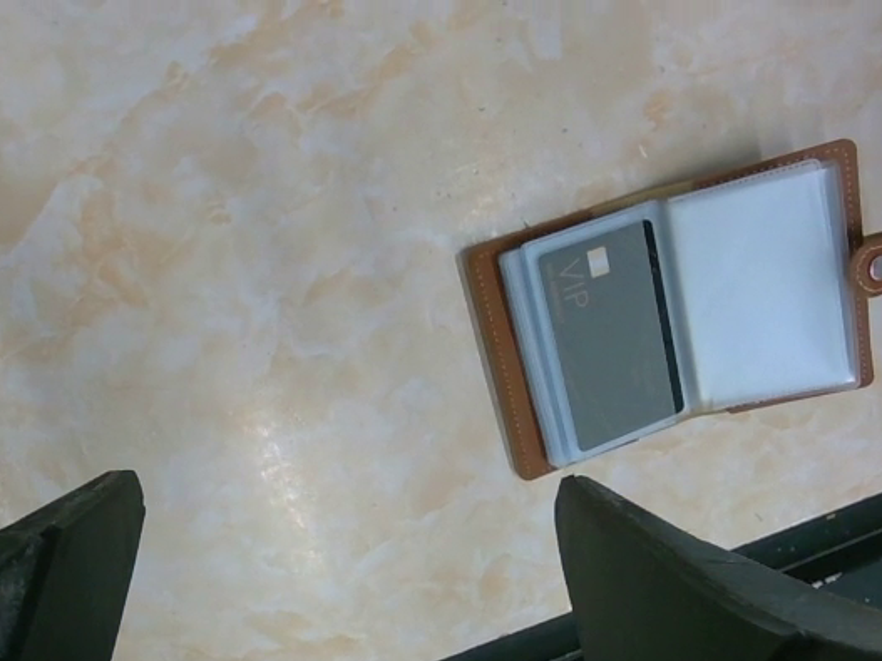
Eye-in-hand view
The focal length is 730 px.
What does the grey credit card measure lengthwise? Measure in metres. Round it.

0.08 metres

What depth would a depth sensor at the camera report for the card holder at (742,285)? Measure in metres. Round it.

0.29 metres

